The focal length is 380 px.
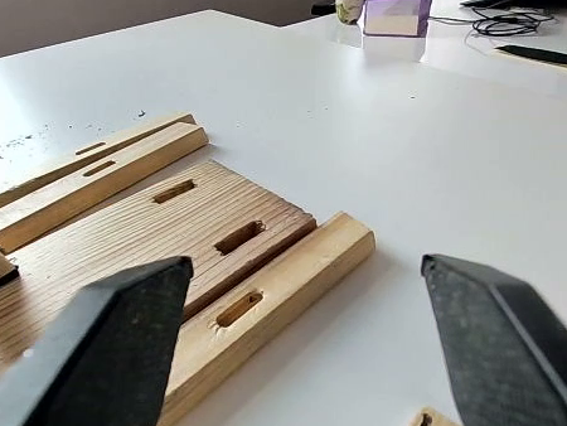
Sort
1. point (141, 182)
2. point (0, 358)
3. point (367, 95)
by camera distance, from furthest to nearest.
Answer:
point (367, 95)
point (141, 182)
point (0, 358)

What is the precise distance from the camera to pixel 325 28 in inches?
29.86

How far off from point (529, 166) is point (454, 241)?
132 millimetres

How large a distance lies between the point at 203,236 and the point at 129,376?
7.65 inches

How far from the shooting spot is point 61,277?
24.8 cm

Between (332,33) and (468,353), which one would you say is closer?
(468,353)

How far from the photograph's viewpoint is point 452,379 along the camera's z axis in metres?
0.08

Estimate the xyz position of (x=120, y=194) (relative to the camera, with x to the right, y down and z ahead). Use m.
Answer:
(-0.144, -0.015, 0.359)

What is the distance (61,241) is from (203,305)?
0.412 ft

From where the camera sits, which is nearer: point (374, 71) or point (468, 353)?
point (468, 353)

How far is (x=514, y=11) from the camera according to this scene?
72.3 centimetres

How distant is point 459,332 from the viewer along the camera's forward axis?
7.8 centimetres

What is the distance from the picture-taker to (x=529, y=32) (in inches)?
24.83

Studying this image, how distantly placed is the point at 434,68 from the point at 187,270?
0.55 meters

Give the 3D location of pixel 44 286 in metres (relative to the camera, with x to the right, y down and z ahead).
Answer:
(-0.143, 0.045, 0.244)

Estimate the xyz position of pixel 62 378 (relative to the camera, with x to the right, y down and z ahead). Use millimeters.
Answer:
(-33, 25, 59)

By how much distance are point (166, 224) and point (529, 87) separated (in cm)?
45.4

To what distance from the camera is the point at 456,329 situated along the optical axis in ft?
0.26

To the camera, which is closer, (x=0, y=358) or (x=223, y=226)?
(x=0, y=358)

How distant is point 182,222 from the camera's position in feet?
0.92

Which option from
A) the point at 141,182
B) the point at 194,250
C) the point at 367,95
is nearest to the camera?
the point at 194,250

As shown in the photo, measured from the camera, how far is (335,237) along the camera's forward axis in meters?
0.25

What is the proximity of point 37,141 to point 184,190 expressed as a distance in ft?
0.82
